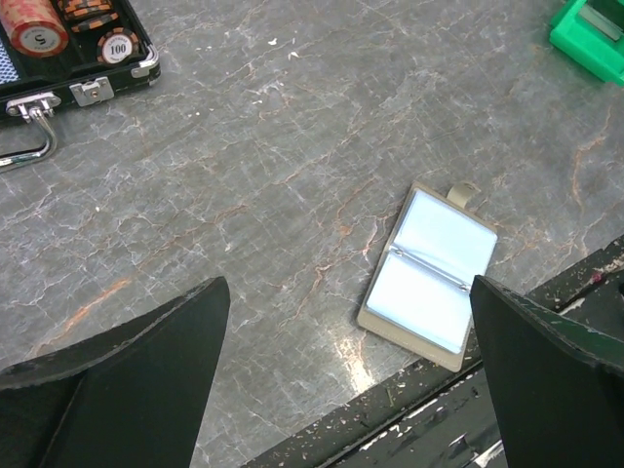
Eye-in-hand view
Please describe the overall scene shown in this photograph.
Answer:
The photograph looks down on a grey, marble-patterned surface with pale and rust-coloured veins. An open black case of poker chips lies at the upper left, a green object is partly visible at the upper right, and a flat beige item with a pale, shiny face and a metallic bar across it rests to the right of centre. Two dark gripper fingers extend into view from the lower corners.
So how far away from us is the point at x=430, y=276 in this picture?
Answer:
0.383 metres.
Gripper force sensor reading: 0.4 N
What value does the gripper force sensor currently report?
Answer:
The gripper force sensor reports 0.4 N.
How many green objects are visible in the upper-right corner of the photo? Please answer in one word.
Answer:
One
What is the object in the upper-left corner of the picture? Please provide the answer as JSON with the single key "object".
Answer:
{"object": "open case containing poker chips"}
